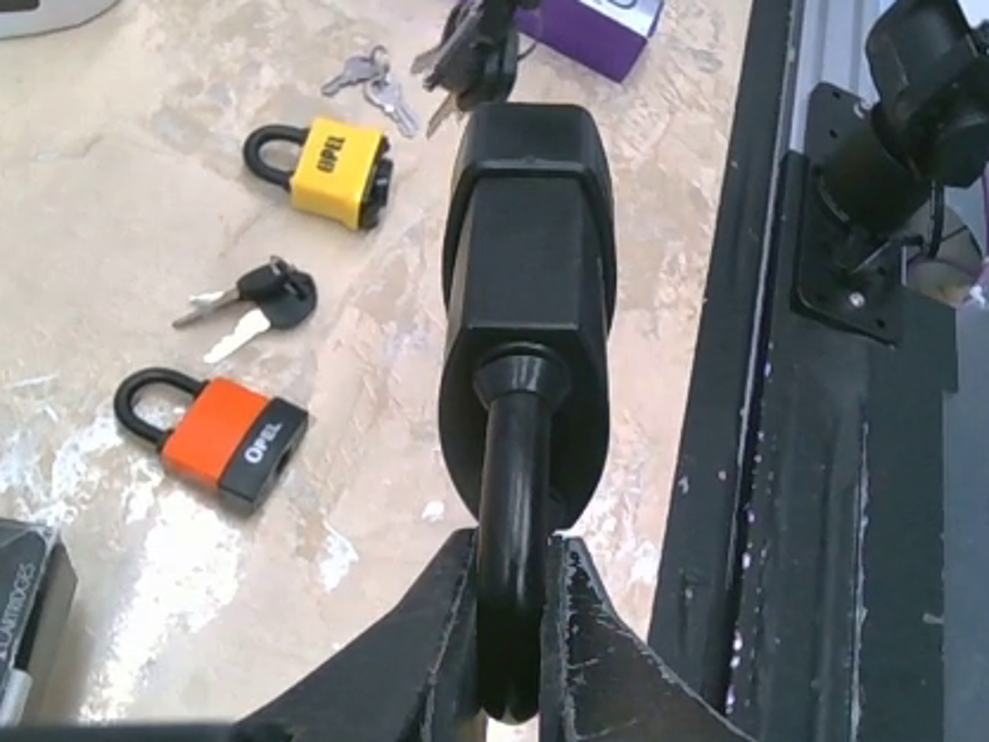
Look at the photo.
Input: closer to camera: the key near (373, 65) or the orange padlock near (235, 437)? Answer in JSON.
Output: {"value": "orange padlock"}
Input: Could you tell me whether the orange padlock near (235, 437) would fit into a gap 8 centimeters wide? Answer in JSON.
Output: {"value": true}
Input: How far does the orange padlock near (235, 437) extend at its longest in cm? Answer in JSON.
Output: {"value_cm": 7.5}
